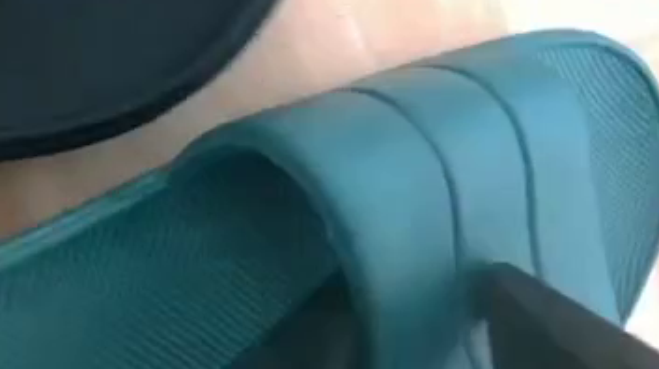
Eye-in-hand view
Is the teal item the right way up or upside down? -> It is the right way up.
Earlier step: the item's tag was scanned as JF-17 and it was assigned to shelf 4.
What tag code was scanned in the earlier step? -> The scanned tag code was JF-17.
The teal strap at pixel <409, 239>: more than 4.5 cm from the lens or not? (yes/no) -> Yes.
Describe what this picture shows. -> A teal slip-on sandal lies on a pale surface, with a rounded black object at the upper left and dark gripper parts at the bottom.
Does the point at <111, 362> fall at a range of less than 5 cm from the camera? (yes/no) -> No.
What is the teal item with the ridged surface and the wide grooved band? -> A slide sandal
